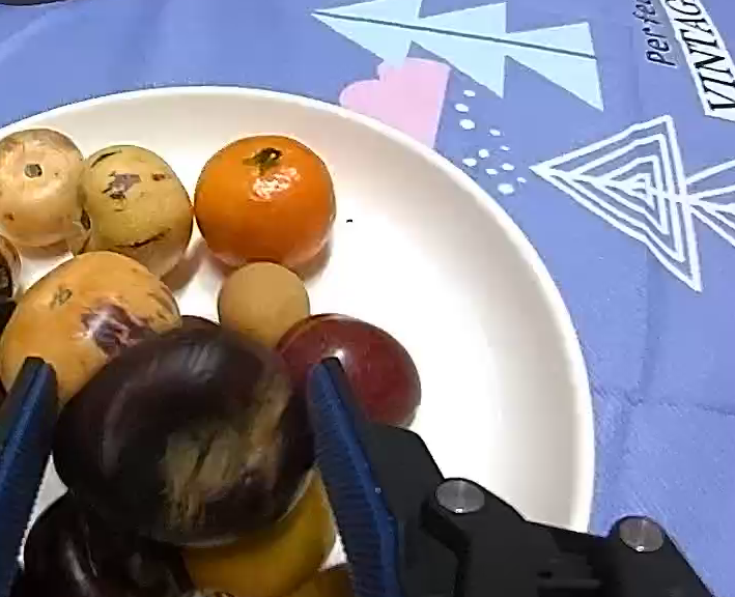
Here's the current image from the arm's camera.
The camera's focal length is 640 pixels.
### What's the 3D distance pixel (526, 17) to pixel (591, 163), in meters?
0.128 meters

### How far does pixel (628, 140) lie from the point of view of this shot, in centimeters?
27.6 centimeters

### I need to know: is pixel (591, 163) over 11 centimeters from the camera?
yes

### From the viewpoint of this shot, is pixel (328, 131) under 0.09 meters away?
no

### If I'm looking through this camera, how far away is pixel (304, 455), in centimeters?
12.0 centimeters

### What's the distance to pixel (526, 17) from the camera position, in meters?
0.343 meters

